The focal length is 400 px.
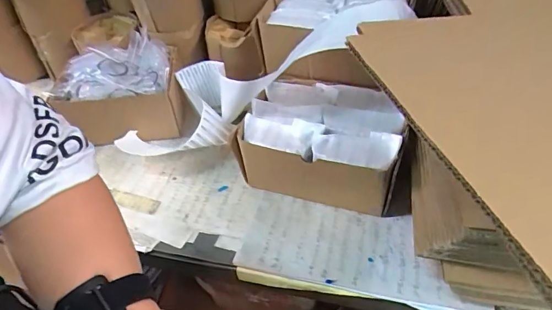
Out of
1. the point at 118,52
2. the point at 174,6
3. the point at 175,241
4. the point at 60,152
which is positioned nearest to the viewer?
the point at 60,152

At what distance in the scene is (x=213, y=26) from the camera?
2.274ft

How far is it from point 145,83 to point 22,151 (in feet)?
1.157

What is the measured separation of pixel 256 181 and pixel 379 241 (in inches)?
7.18

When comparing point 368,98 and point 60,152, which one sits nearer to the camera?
point 60,152

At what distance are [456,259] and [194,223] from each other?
0.323 m

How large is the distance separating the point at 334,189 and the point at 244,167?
0.129m

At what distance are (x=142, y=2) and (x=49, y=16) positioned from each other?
199 millimetres

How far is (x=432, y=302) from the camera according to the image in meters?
0.444

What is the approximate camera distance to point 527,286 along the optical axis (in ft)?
1.316

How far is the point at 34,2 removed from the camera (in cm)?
72.2

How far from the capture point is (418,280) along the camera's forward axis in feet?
1.515

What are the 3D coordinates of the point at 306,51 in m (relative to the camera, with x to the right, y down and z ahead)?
(0.037, -0.124, 0.481)

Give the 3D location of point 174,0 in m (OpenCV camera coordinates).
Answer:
(-0.184, -0.280, 0.727)

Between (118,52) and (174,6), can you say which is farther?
(174,6)

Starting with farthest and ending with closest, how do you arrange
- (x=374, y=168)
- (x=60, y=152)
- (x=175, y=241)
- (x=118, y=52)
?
(x=118, y=52), (x=175, y=241), (x=374, y=168), (x=60, y=152)

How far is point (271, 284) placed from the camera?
48.2cm

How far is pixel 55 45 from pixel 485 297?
786mm

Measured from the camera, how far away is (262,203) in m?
0.556

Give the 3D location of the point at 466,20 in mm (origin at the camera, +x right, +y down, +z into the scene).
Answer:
(179, -127, 376)

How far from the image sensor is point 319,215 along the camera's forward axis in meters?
0.535

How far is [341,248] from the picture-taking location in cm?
49.6

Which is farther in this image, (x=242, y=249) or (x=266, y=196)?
(x=266, y=196)
